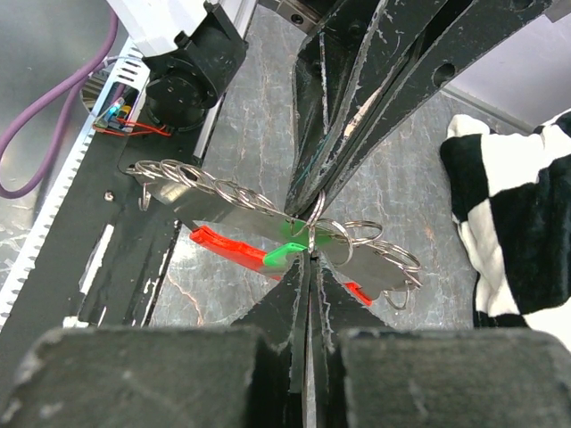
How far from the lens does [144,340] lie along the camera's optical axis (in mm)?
35

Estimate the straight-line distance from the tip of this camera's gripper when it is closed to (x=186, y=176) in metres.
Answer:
0.075

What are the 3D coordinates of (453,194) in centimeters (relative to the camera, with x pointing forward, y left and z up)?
(57.9, -26.1, 3.0)

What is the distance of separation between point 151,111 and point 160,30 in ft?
0.456

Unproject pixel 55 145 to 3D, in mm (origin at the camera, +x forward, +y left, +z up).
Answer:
(419, 238, 71)

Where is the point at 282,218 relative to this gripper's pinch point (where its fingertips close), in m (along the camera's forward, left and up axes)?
(0.016, 0.011, 0.016)

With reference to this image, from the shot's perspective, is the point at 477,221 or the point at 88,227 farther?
the point at 477,221

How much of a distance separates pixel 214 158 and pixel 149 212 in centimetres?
10.2

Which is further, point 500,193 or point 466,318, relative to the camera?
point 466,318

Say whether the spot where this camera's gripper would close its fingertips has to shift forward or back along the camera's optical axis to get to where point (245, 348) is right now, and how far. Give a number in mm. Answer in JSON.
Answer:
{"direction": "back", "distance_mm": 115}

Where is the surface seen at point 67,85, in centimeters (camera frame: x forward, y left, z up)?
(34.2, 18.5, 11.0)

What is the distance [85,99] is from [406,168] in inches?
16.98

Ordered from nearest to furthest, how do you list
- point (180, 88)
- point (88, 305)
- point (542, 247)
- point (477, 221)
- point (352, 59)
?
point (352, 59) < point (180, 88) < point (88, 305) < point (542, 247) < point (477, 221)

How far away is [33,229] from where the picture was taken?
15.47 inches

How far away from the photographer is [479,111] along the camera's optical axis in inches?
27.68

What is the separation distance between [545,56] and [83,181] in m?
0.730

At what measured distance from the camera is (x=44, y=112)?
1.404 feet

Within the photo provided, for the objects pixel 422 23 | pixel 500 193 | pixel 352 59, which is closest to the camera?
pixel 422 23

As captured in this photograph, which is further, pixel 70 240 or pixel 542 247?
pixel 542 247

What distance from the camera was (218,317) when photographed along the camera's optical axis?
0.425m

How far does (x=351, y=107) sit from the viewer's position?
14.2 centimetres

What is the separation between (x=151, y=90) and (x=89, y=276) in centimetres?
19.3

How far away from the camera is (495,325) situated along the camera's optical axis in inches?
19.65

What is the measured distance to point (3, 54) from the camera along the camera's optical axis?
433 mm

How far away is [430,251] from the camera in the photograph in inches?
21.35

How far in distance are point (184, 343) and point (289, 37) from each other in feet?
1.999

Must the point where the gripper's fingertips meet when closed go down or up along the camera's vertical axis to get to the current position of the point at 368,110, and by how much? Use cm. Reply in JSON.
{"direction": "up", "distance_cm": 5.6}
